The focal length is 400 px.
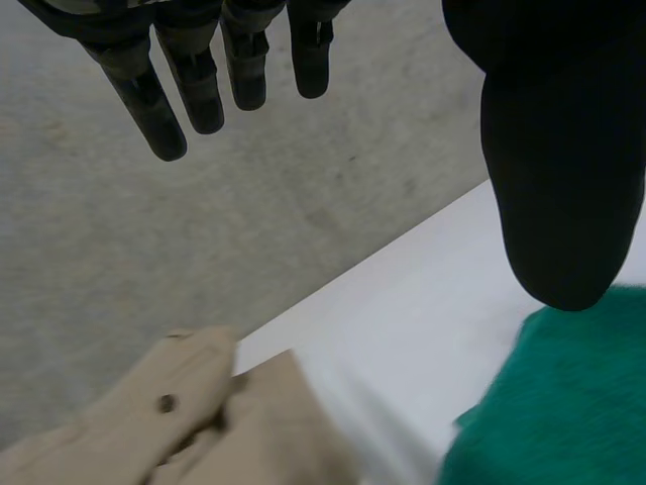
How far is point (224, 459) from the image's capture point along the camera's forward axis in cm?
27.7

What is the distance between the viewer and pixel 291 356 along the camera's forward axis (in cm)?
44.9

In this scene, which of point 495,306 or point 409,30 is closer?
point 495,306

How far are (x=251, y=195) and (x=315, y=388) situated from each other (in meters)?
0.358

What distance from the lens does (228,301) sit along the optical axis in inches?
25.65

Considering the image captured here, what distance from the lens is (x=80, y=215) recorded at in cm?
57.7

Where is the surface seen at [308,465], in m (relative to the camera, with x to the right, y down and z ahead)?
(-0.011, 0.152, 0.273)

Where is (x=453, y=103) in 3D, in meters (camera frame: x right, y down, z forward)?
(0.248, -0.272, 0.753)

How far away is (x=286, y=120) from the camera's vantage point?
660mm

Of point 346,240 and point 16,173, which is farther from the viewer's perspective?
point 346,240

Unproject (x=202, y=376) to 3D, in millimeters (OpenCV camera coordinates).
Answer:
(-112, 120, 363)

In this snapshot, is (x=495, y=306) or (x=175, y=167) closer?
(x=495, y=306)

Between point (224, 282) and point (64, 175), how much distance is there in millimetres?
279

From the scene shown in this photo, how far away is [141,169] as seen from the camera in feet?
1.963

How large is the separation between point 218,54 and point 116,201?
27.7 centimetres

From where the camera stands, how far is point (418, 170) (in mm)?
740

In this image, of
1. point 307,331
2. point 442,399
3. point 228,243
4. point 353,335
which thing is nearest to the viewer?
point 442,399

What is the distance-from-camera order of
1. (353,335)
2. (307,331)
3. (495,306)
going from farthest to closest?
1. (307,331)
2. (353,335)
3. (495,306)

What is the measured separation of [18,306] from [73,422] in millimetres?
280

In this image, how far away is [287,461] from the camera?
276 millimetres

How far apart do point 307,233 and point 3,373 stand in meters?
0.490

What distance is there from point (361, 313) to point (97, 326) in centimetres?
40.3

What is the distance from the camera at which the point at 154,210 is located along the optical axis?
23.92 inches
